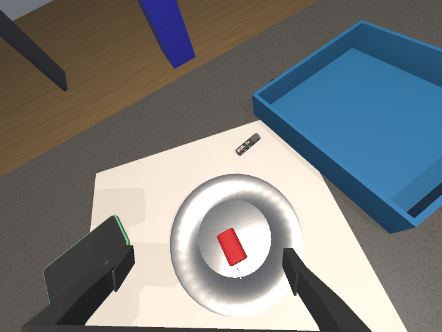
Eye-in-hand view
1. Tell me how far into the scene the plug near (x=232, y=248) sits, measured from the camera.
a. 264 millimeters
b. 1278 millimeters
c. 447 millimeters
d. 755 millimeters
a.
2. checking depth order, the battery near (x=248, y=144) or the spot at (x=97, y=108) nearer the camera?
a. the battery near (x=248, y=144)
b. the spot at (x=97, y=108)
a.
3. Tell me which of the bin near (x=366, y=120) and the plate near (x=256, y=233) is more distant from the lens.
a. the plate
b. the bin
b.
4. Depth reading at the spot at (x=229, y=48)?
a. 3291 millimeters
b. 7131 millimeters
c. 1519 millimeters
c.
5. Compared with the phone near (x=85, y=257), is the spot at (x=395, y=199) farther from the camera?
a. No
b. Yes
a.
